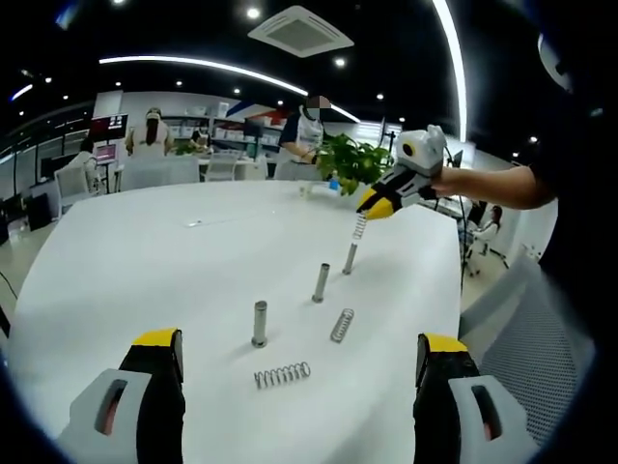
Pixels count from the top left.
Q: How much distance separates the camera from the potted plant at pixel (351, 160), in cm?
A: 81.0 centimetres
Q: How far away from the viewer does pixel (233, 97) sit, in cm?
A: 394.7 centimetres
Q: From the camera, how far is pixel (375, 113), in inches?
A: 167.8 inches
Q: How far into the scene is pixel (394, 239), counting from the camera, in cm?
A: 59.9 centimetres
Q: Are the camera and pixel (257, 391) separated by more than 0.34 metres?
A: nope
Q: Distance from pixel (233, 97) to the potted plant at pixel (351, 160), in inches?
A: 193.0 inches
